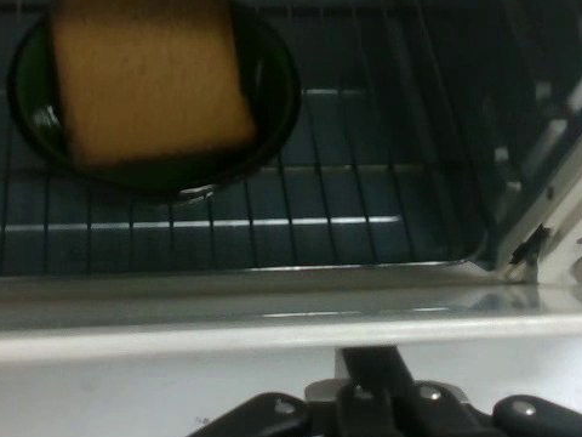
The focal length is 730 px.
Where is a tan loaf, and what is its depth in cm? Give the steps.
Position in the image: (141, 23)
Opposite edges: (55, 61), (232, 37)
Span in pixels = √((232 - 55)² + (61 - 37)²) = 179 px
Actual span ≈ 9.6 cm
Depth = focal length × actual span / span in pixels = 730 × 9.6 / 179 = 39.2 cm
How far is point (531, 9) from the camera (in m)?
0.38
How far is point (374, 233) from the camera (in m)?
0.46
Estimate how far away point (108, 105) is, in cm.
38.9
